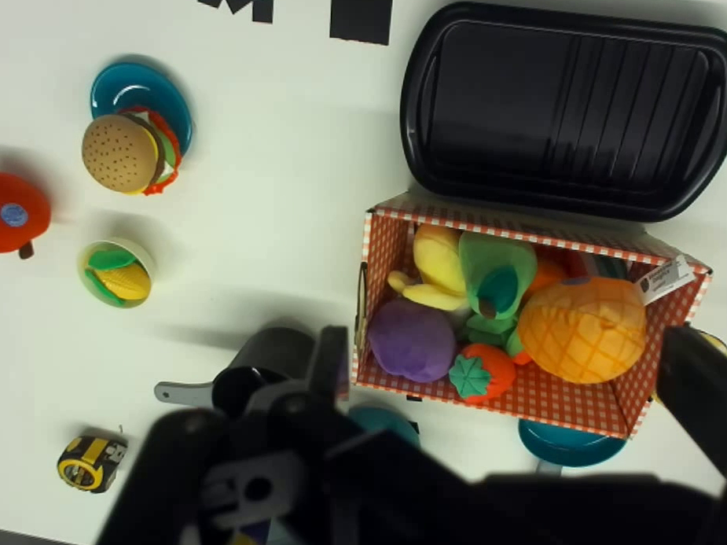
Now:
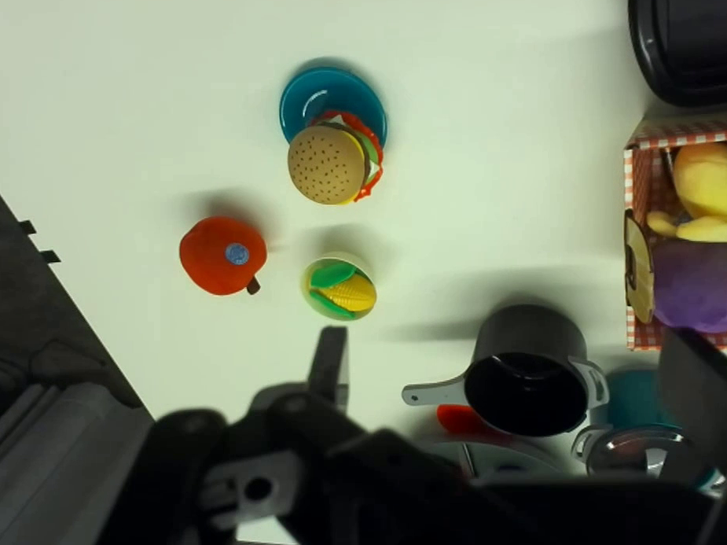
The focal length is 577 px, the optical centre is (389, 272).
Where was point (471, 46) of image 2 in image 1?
[277, 90]
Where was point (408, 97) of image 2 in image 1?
[215, 116]
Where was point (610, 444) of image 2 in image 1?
hidden
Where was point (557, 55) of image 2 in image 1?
[346, 120]
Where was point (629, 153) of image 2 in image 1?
[369, 216]
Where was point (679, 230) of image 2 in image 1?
[405, 290]
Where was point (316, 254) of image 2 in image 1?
[101, 236]
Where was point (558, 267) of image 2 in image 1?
[323, 302]
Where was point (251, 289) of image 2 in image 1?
[24, 253]
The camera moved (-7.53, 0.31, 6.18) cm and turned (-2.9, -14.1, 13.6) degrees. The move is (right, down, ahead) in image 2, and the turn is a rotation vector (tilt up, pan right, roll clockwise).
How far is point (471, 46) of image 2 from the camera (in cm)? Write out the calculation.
In image 1: (277, 90)
Lens distortion: small
Without the rotation = (277, 90) rotated by (2.9, 14.1, -13.6) degrees = (376, 77)
Disparity in x = 376 - 471 = -95 px
Pixels from centre = 376 - 389 = -13 px
Depth = (focal length * move right - pixels from centre * move ahead) / disparity = (577 * (-7.53) - (-13) * 6.18) / (-95) = (-4344.81 - (-80.34)) / (-95) = -4264.47 / (-95) = 44.9 cm
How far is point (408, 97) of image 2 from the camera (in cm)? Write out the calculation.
In image 1: (215, 116)
Lens distortion: small
Without the rotation = (215, 116) rotated by (2.9, 14.1, -13.6) degrees = (326, 120)
Disparity in x = 326 - 408 = -82 px
Pixels from centre = 326 - 389 = -63 px
Depth = (focal length * move right - pixels from centre * move ahead) / disparity = (577 * (-7.53) - (-63) * 6.18) / (-82) = (-4344.81 - (-389.34)) / (-82) = -3955.47 / (-82) = 48.2 cm
